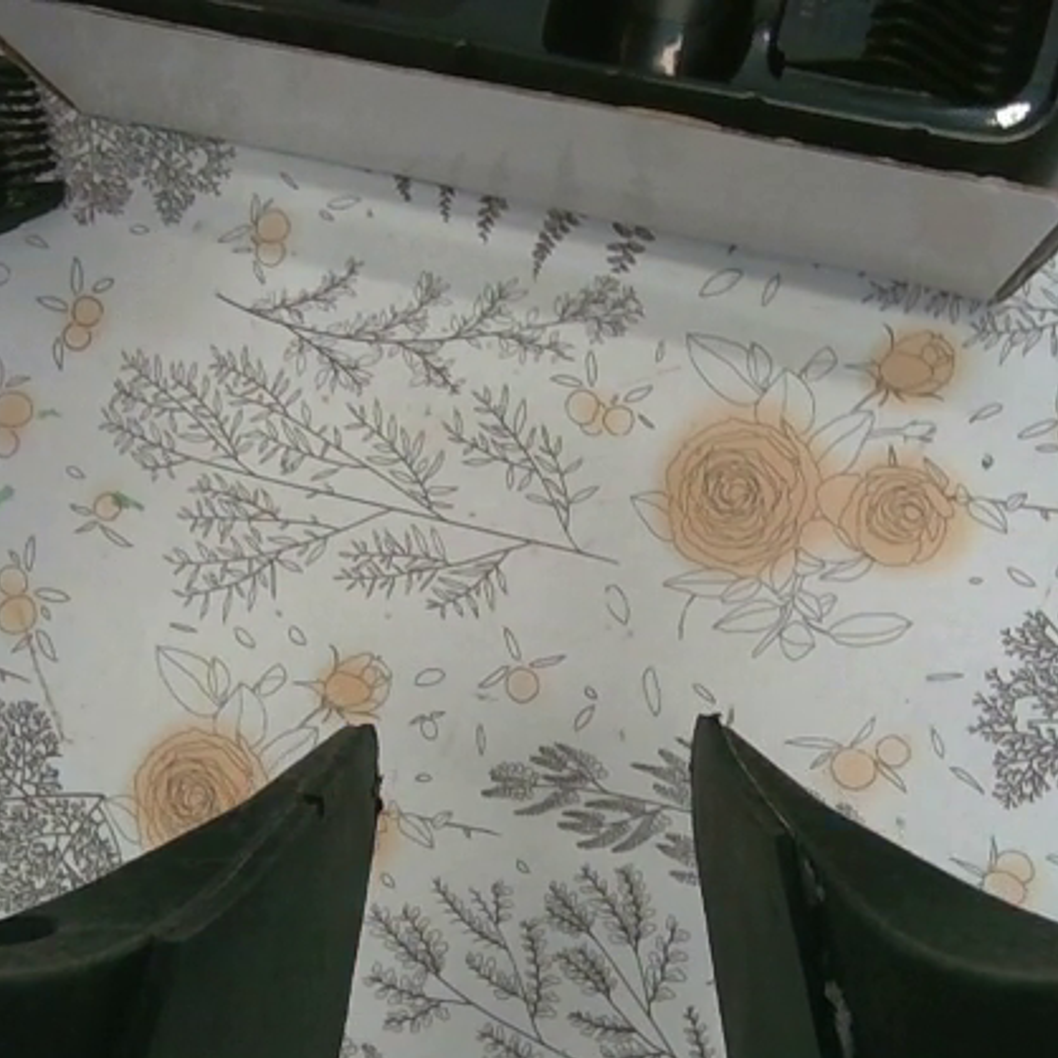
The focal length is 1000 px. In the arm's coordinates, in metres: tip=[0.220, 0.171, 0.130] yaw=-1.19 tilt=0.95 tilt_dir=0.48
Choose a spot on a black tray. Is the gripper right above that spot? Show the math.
Black tray: pixel (735, 64)
Spot straight below the gripper: (603, 719)
Offset right in the picture ≈ 0.036 m
Offset up in the picture ≈ 0.147 m
Picture right, in the arm's axes = (cos(yaw), sin(yaw)) = (cos(-1.19), sin(-1.19)) = (0.372, -0.928)
Picture up, in the arm's axes = (-sin(yaw), cos(yaw)) = (0.928, 0.372)
Move = offset right · picture right + offset up · picture up = 0.036 · (0.372, -0.928) + 0.147 · (0.928, 0.372) = (0.150, 0.021) m
Goal = tip + move = (0.220, 0.171) + (0.150, 0.021) = (0.370, 0.192) m
Distance to move = √(0.150² + 0.021²) = 0.151 m
Lined up (within 0.02 m)? 0.151 ≥ 0.02, so no
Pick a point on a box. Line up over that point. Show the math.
Box: pixel (679, 175)
Spot straight below the gripper: (603, 719)
Offset right in the picture ≈ 0.023 m
Offset up in the picture ≈ 0.130 m
Picture right, in the arm's axes = (cos(yaw), sin(yaw)) = (cos(-1.19), sin(-1.19)) = (0.372, -0.928)
Picture up, in the arm's axes = (-sin(yaw), cos(yaw)) = (0.928, 0.372)
Move = offset right · picture right + offset up · picture up = 0.023 · (0.372, -0.928) + 0.130 · (0.928, 0.372) = (0.129, 0.027) m
Goal = tip + move = (0.220, 0.171) + (0.129, 0.027) = (0.349, 0.198) m
Distance to move = √(0.129² + 0.027²) = 0.132 m
Lined up before the move (within 0.02 m)? 0.132 ≥ 0.02, so no
